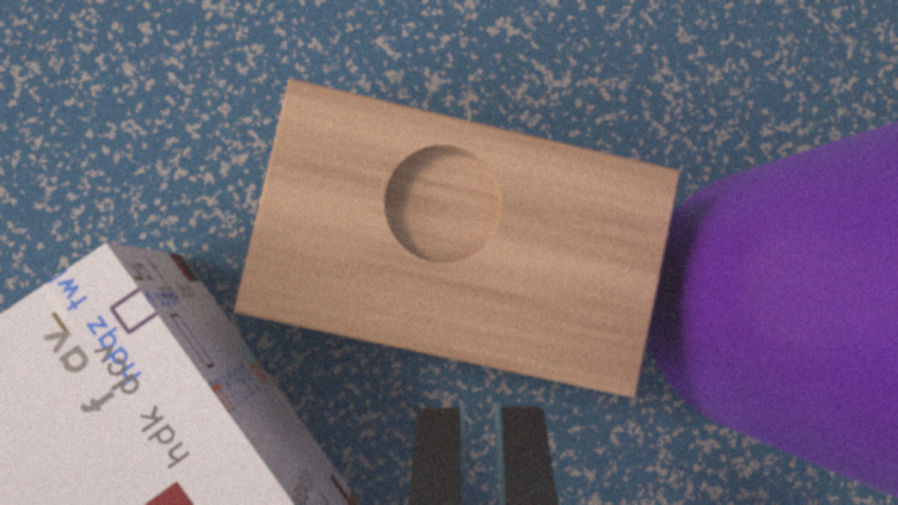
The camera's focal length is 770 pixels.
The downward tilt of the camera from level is 85 deg.
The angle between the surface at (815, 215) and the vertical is 0 deg.
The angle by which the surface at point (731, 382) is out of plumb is 0 deg.
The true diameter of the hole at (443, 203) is 2.3 cm.
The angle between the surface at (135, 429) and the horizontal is 0 deg.
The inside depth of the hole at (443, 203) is 0.4 cm.
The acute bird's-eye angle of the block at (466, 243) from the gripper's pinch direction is 14 deg.
